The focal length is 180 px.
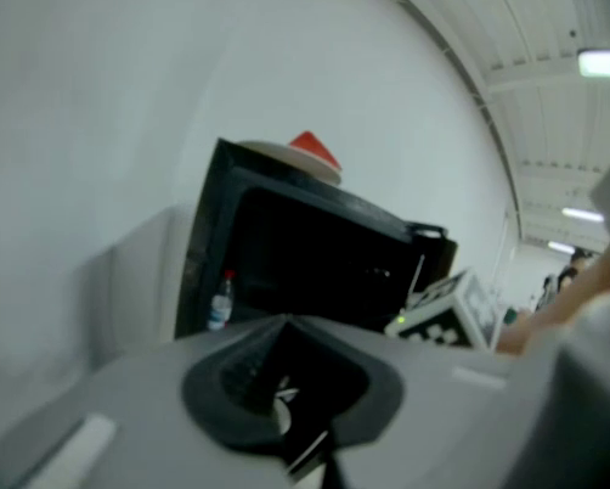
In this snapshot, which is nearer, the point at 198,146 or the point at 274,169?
the point at 274,169

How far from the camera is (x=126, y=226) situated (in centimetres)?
39.0

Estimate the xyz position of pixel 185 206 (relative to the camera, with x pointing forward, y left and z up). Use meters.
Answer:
(0.462, 0.349, 0.108)

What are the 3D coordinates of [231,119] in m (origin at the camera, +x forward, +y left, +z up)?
(0.444, 0.214, 0.369)

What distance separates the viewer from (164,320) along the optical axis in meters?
0.517

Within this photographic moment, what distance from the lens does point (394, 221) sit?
0.274 metres

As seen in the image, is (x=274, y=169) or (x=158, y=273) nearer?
(x=274, y=169)

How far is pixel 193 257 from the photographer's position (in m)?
0.155

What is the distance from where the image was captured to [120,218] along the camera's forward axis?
0.372 meters

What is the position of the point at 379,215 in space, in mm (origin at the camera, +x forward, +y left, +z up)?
(254, -108, 39)

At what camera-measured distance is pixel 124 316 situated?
0.437m

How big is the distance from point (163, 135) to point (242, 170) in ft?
1.499

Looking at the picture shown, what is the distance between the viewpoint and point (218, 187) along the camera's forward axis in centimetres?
15.0

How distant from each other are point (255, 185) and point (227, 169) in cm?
3.0

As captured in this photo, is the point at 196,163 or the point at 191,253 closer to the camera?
the point at 191,253

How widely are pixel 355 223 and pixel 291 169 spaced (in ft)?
0.364

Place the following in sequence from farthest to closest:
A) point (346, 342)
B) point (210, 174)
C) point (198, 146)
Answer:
1. point (198, 146)
2. point (210, 174)
3. point (346, 342)

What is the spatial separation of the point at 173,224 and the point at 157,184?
0.416 feet

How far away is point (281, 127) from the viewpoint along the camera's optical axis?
0.509 m

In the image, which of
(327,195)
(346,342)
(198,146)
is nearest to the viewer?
(346,342)

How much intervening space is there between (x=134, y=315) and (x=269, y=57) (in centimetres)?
99.1

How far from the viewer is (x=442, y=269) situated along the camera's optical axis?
29.8 cm

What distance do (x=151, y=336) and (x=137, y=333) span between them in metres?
0.050
